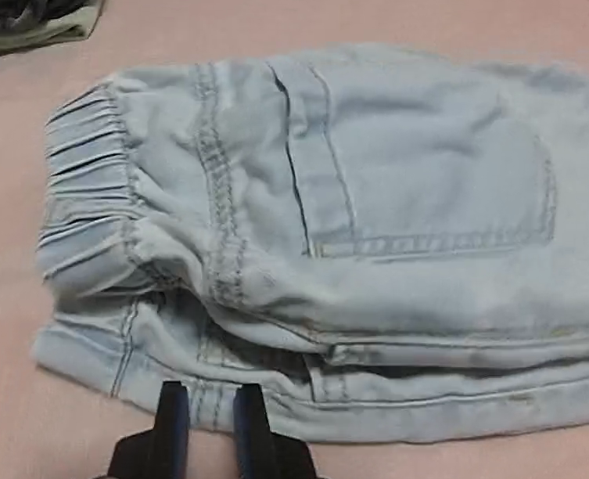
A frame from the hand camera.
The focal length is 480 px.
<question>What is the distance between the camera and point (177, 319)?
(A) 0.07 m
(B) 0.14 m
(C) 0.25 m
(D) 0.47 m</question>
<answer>(B) 0.14 m</answer>
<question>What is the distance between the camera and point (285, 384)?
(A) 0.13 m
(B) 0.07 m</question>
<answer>(A) 0.13 m</answer>
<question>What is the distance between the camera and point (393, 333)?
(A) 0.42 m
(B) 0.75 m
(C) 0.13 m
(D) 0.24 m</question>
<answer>(C) 0.13 m</answer>
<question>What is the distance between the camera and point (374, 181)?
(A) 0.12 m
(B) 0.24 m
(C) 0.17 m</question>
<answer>(C) 0.17 m</answer>
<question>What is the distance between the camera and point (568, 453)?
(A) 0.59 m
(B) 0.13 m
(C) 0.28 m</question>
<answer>(B) 0.13 m</answer>
